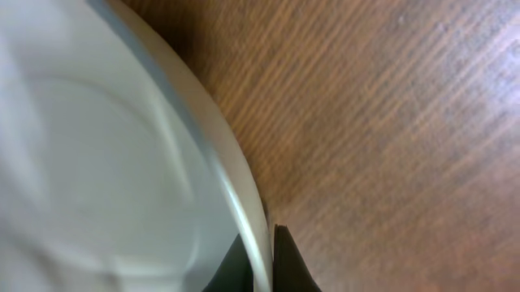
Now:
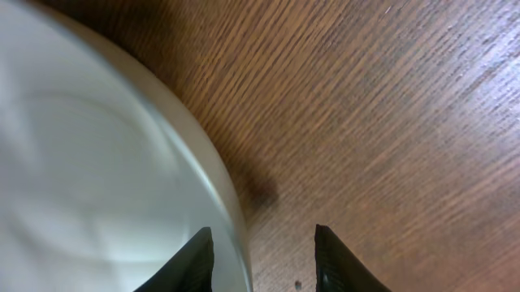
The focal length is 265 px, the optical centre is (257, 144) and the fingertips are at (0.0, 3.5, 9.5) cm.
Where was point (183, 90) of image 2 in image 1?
[216, 86]
